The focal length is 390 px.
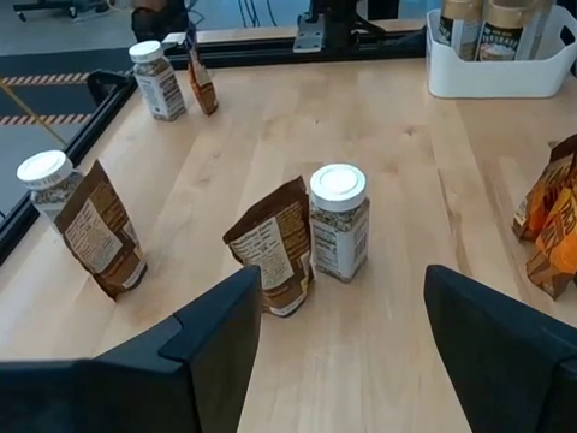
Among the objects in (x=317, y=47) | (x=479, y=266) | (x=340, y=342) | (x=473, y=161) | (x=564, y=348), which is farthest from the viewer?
(x=317, y=47)

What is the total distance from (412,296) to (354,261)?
6.2 centimetres

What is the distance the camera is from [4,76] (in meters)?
2.98

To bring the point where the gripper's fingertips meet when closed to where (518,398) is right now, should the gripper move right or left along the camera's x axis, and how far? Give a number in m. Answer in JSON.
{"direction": "right", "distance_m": 0.025}

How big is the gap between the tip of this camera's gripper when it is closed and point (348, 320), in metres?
0.24

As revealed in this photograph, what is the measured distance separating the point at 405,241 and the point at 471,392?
1.058 feet

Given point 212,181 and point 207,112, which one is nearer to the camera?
point 212,181

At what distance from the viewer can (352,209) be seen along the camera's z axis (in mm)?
309

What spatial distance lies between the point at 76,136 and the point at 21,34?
3.95 metres

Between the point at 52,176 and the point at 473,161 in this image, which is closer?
the point at 52,176

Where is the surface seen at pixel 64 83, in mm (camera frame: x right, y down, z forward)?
(-1574, -934, 2797)

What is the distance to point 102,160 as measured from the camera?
0.56 m

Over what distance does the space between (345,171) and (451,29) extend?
379mm

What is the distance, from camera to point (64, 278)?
0.41 m

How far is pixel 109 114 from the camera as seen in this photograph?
0.64 metres

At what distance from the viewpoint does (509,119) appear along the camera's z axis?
510mm

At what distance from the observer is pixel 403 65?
2.124ft

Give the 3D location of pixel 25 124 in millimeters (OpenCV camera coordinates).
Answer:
(-1608, -563, 2443)

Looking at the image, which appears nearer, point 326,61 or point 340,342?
point 340,342

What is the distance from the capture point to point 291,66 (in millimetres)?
691

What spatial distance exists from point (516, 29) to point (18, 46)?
4.06 m

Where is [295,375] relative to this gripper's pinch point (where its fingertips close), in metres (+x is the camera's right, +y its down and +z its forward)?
(-0.009, 0.108, 0.202)

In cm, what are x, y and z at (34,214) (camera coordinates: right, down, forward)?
(-31.2, -0.2, 48.8)

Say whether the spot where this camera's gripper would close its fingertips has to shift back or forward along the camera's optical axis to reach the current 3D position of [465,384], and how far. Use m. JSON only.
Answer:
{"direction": "back", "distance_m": 0.027}

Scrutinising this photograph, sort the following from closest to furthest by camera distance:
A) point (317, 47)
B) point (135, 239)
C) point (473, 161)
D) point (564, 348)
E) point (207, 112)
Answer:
point (564, 348) < point (135, 239) < point (473, 161) < point (207, 112) < point (317, 47)

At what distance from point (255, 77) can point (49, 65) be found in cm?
309.5

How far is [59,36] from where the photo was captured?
3465mm
